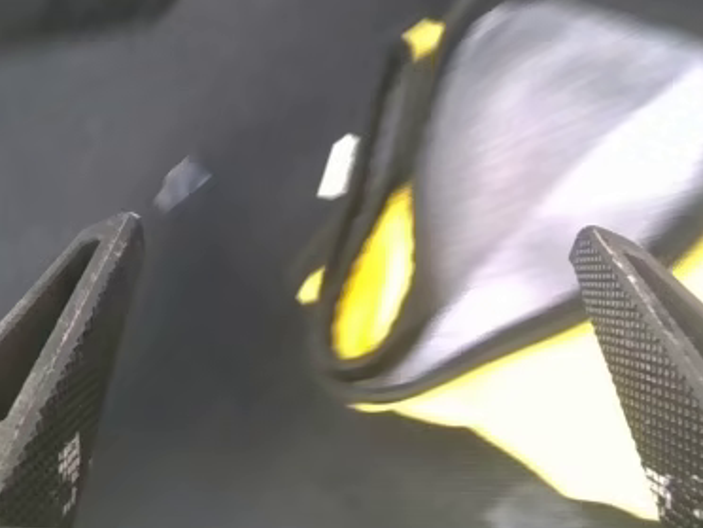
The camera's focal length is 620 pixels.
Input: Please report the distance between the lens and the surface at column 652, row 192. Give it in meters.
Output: Its depth is about 0.20m.
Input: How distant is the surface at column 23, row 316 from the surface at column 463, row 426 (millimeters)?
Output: Roughly 176mm in a straight line.
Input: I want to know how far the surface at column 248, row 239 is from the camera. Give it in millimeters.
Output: Looks like 267mm.
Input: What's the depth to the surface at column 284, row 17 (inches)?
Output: It's roughly 11in from the lens.
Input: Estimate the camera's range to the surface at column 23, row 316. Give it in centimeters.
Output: Estimated at 9cm.
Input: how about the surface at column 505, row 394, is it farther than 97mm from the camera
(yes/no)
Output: Yes.
